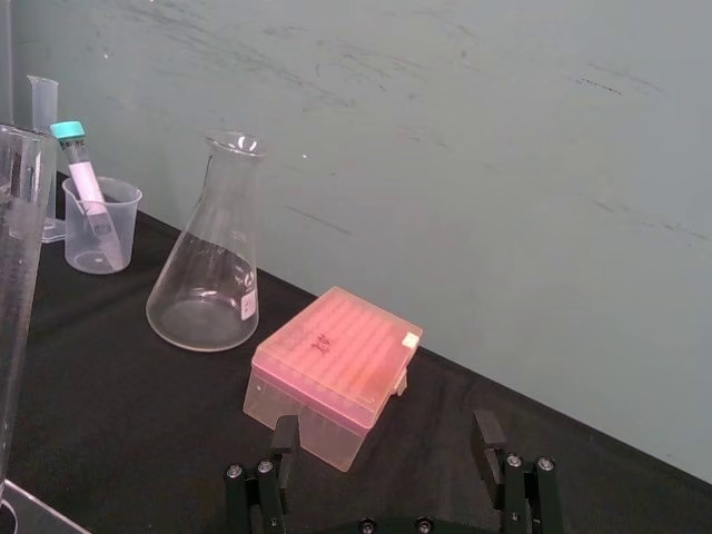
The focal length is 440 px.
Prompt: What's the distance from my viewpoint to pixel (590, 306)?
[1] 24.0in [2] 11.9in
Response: [1] 24.0in

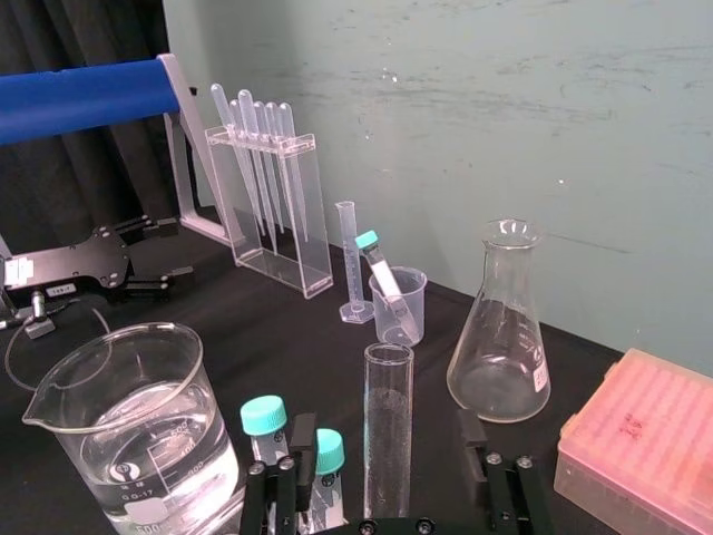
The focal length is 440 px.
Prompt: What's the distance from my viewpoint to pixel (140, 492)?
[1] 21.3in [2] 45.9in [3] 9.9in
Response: [3] 9.9in

